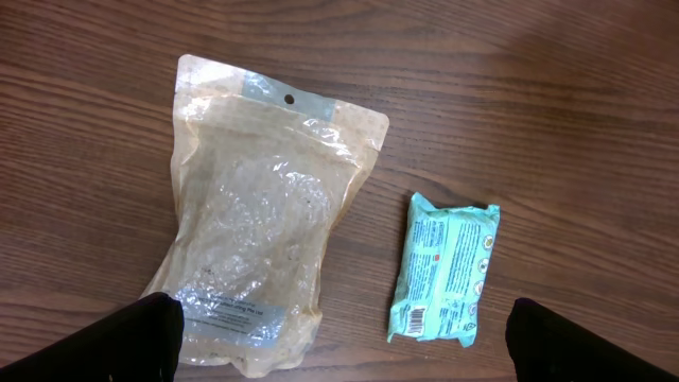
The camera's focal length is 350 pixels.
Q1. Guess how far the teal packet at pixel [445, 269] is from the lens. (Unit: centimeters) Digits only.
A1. 28.0

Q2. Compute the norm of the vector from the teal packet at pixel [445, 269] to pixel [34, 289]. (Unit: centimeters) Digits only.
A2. 32.2

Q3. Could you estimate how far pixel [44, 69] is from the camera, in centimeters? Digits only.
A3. 25.2

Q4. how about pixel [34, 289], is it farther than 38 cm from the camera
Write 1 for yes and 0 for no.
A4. 0

